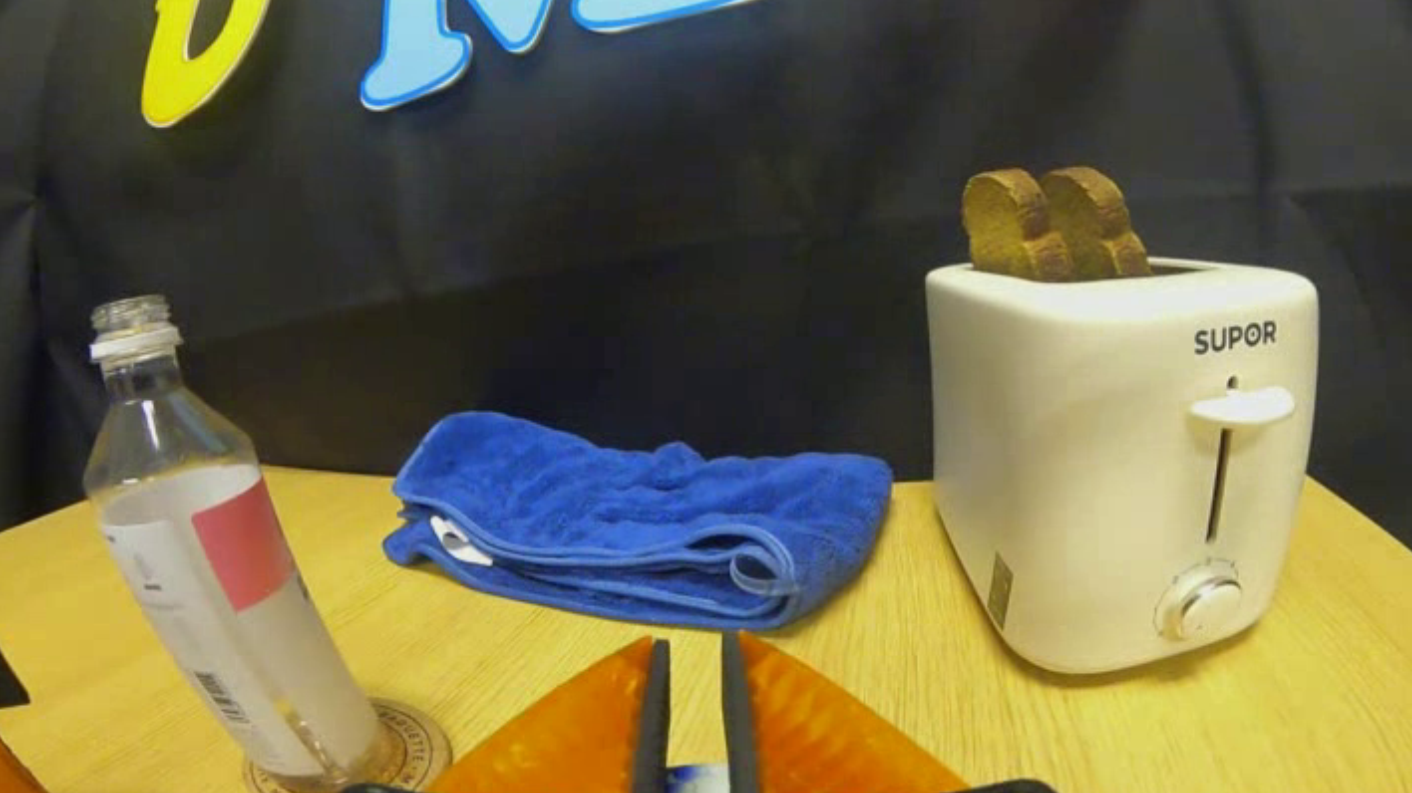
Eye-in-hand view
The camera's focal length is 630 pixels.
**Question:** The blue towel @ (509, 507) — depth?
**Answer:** 39.1 cm

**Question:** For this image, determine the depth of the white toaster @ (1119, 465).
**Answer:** 15.5 cm

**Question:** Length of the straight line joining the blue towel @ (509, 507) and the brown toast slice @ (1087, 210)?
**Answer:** 37.6 cm

